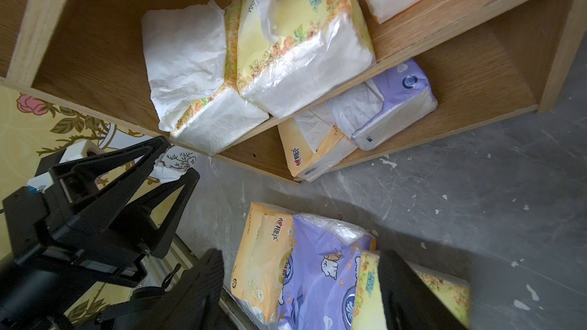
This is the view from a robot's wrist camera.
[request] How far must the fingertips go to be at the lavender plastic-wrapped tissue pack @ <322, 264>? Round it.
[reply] 0.18m
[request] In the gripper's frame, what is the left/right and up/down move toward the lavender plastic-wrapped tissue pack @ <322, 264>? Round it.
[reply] 0.03m right; 0.15m down
